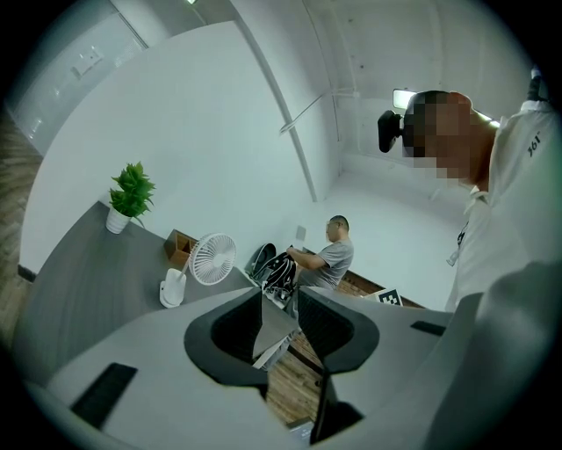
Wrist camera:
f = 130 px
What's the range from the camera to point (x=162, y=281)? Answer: Looks like 35 cm.
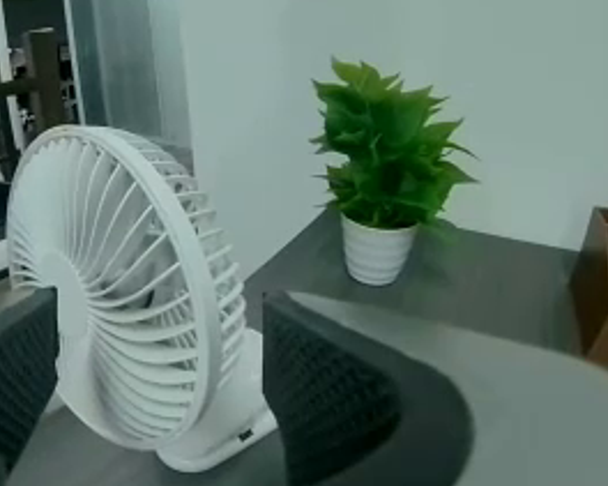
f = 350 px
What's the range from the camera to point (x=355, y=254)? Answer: Looks like 52 cm.
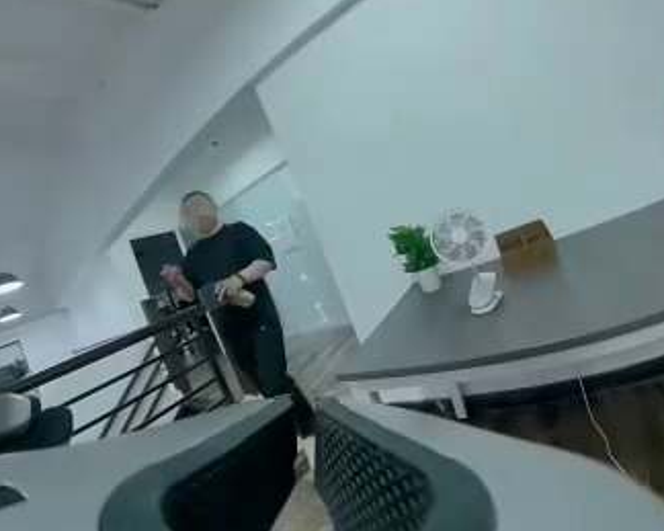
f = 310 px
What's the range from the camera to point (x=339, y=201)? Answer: Looks like 159 cm.
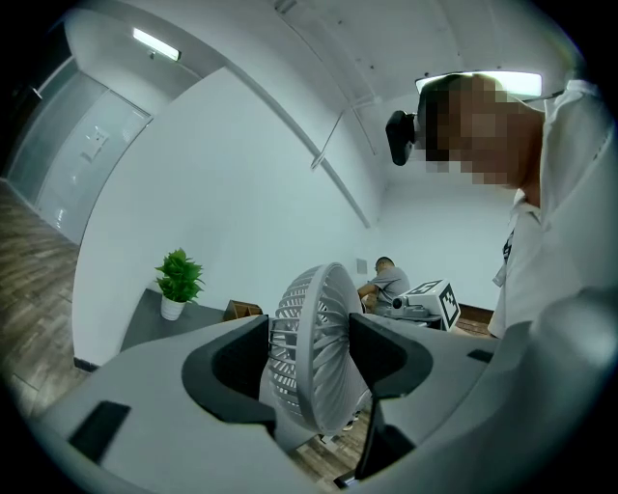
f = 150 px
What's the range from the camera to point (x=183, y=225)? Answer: Looks like 61 cm.
